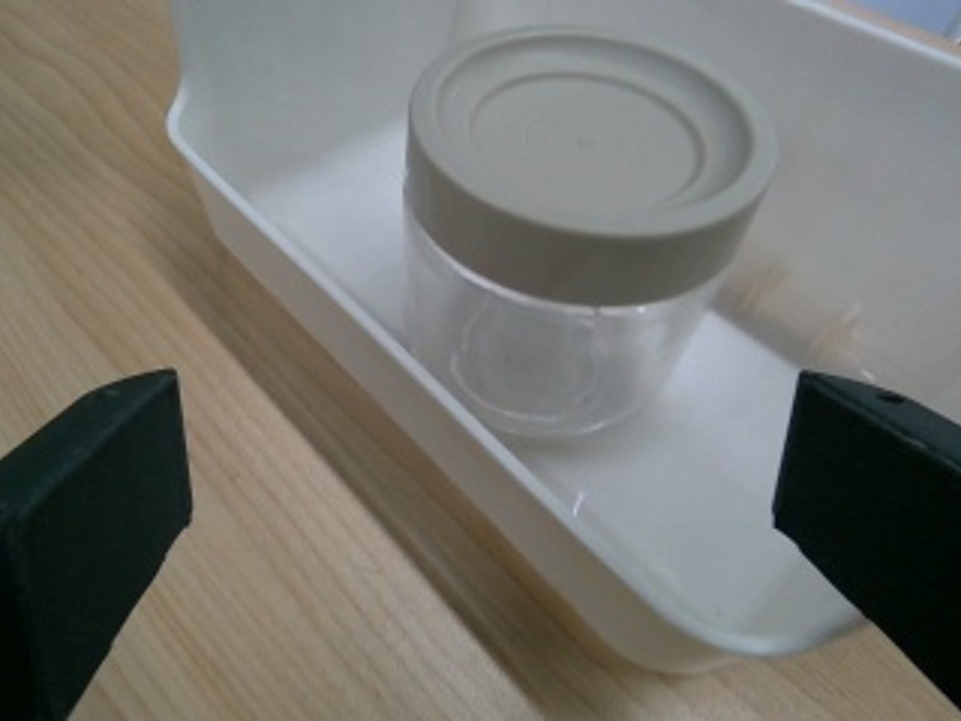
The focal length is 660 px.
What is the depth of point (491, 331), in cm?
15.4
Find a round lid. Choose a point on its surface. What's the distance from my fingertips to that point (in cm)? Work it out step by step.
Where the fingertips would meet: pixel (474, 398), depth ≈ 11.2 cm
Round lid: pixel (593, 151), depth ≈ 14.5 cm
Ahead = object depth - fingertip depth = 14.5 - 11.2 = 3.3 cm
Right of the fingertips ≈ 2.9 cm
Down from the fingertips ≈ -5.3 cm
Distance = √(ahead² + right² + down²) = √(3.3² + 2.9² + (-5.3)²) = 6.9 cm
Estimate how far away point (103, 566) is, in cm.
7.0
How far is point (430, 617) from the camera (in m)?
0.164
